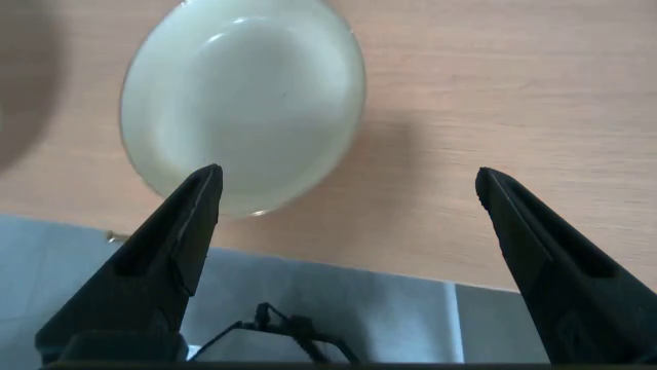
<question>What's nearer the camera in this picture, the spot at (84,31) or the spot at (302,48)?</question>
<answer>the spot at (302,48)</answer>
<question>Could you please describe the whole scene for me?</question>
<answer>A pale, glossy dish rests on a light wooden surface, seen from above. Two black gripper fingers reach in from the lower left and lower right. Below the edge of the wood there is a grey-blue area with a dark cable-like item near the bottom.</answer>
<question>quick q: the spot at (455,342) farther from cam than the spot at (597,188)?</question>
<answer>yes</answer>
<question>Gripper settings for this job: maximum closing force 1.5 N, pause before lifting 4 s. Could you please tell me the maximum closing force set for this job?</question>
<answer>The maximum closing force is set to 1.5 N.</answer>
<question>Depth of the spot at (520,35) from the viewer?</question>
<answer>22.2 centimetres</answer>
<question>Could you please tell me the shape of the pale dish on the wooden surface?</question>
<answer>Round, slightly oval in view</answer>
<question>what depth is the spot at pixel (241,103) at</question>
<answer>22.1 centimetres</answer>
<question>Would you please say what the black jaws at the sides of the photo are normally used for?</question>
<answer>They are normally used for gripping and holding objects.</answer>
